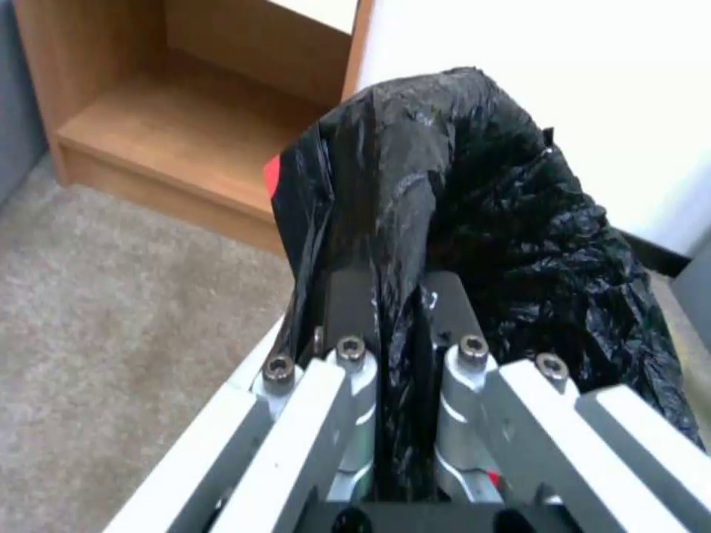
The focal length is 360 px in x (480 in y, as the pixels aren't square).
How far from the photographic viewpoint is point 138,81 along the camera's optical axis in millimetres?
613

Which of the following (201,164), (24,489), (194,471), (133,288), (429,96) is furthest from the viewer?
(201,164)

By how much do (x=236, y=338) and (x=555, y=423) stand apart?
44.8 centimetres

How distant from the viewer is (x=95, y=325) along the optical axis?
42.7 cm

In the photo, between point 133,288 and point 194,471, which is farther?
point 133,288

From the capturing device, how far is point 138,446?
0.369 meters

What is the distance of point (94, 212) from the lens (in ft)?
1.699

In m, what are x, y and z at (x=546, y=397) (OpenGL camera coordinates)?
(0.038, -0.020, -0.072)

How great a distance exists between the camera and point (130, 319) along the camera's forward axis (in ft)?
1.453

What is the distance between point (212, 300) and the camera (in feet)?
1.610

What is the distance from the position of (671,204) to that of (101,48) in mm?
1120

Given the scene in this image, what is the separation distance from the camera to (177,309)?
469 mm

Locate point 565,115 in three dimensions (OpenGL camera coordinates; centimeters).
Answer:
(42.3, 22.5, -72.4)

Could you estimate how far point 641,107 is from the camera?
0.698 metres

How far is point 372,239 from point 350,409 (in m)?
0.046

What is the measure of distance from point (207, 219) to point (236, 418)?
52.0 cm

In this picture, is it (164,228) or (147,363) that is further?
(164,228)

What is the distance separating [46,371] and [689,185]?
112.9 centimetres

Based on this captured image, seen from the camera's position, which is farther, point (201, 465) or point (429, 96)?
point (429, 96)

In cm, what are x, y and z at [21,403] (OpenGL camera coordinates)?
(-33.3, -10.4, -36.1)

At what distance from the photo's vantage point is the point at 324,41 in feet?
2.263

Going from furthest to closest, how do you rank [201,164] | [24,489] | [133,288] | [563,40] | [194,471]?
[563,40], [201,164], [133,288], [24,489], [194,471]

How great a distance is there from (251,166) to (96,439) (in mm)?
336
